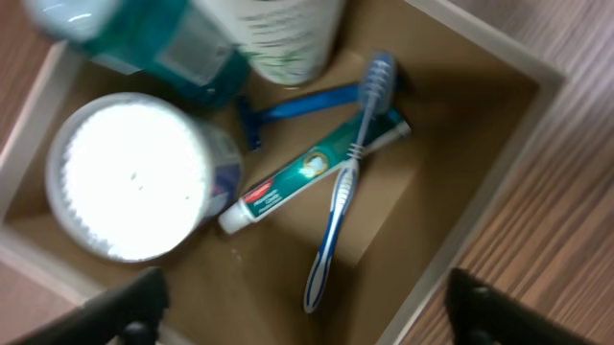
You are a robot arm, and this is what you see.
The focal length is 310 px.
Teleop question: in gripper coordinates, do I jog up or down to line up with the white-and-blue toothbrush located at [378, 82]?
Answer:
up
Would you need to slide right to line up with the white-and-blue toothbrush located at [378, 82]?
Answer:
yes
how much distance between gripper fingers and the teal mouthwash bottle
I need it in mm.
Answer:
105 mm
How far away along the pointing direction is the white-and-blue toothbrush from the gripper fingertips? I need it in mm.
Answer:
121 mm
